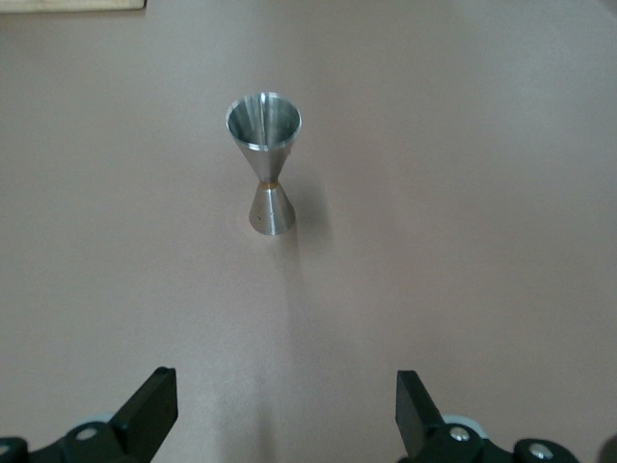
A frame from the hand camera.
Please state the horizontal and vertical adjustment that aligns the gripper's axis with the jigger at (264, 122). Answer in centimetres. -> Move 2.2cm left and 13.0cm up.
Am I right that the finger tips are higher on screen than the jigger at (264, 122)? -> No.
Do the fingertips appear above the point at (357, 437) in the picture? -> Yes.
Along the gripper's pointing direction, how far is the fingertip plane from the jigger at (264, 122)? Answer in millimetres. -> 99mm or so.
